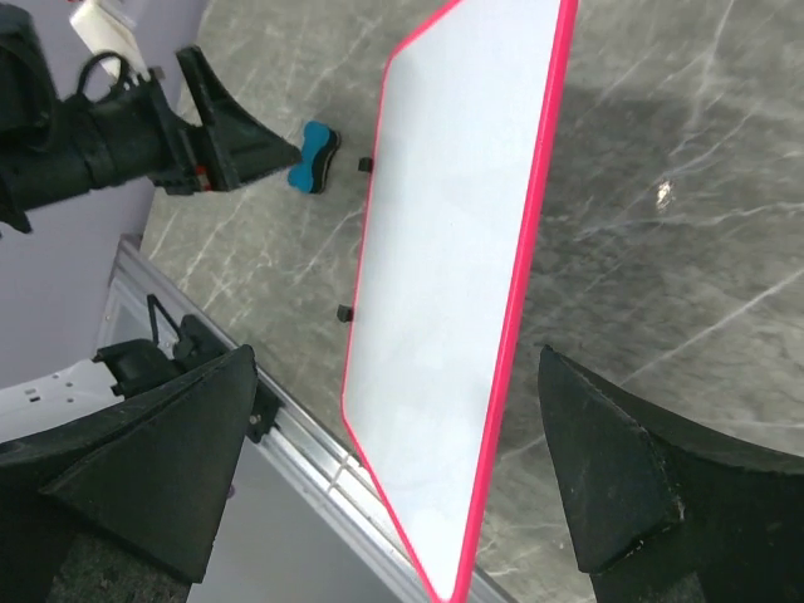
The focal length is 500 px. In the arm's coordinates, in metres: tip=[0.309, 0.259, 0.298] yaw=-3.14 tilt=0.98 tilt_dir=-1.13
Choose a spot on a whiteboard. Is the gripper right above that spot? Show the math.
Whiteboard: pixel (472, 84)
Spot straight below the gripper: (510, 335)
Error right in the image ≈ -0.038 m
Error up in the image ≈ 0.135 m
Image right, in the arm's axes = (cos(yaw), sin(yaw)) = (cos(-3.14), sin(-3.14)) = (-1.000, -0.002)
Image up, in the arm's axes = (-sin(yaw), cos(yaw)) = (0.002, -1.000)
Move = error right · image right + error up · image up = -0.038 · (-1.000, -0.002) + 0.135 · (0.002, -1.000) = (0.038, -0.135) m
New position = tip + move = (0.309, 0.259) + (0.038, -0.135) = (0.347, 0.124) m
Distance to move = √(0.038² + (-0.135)²) = 0.140 m
Lined up (within 0.02 m)? 0.140 ≥ 0.02, so no
